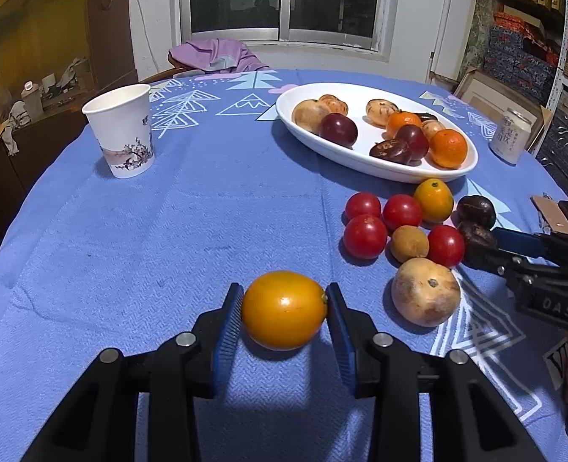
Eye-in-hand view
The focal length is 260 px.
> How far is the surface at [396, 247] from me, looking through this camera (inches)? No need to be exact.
Roughly 7 in
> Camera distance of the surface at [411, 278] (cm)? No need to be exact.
Roughly 13 cm
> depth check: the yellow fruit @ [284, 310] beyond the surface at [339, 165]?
No
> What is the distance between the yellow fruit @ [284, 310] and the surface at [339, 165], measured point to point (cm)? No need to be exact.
Roughly 19 cm
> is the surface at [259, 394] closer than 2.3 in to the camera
No
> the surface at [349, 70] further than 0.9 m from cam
Yes
